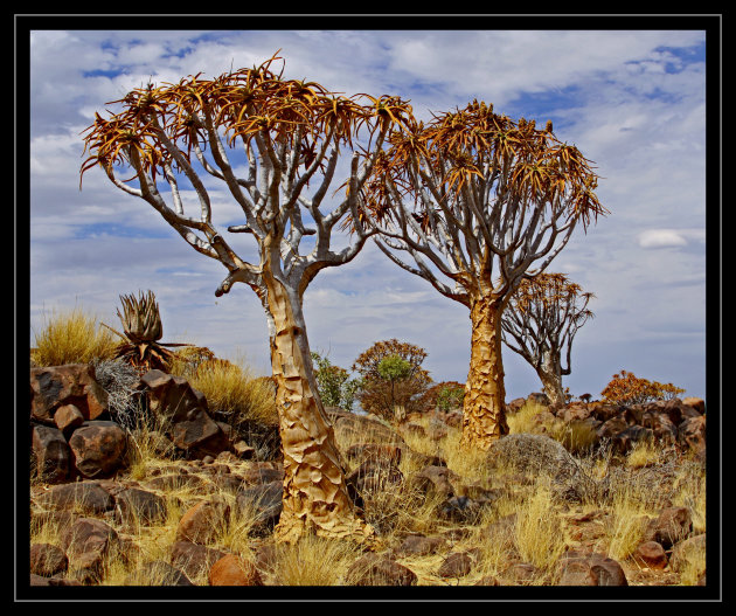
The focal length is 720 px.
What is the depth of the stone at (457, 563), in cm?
600.0
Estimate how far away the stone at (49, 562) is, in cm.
574.6
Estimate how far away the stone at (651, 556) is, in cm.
626.6
